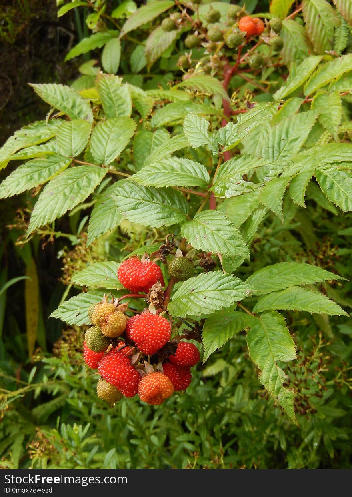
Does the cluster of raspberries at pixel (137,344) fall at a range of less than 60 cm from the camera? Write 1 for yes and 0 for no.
1
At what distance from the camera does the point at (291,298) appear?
33.4 cm
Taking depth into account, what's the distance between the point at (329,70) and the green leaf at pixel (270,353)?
18.7 cm
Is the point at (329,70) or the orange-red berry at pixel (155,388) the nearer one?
the orange-red berry at pixel (155,388)
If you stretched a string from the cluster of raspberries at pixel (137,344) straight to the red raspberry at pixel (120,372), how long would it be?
1.5 cm
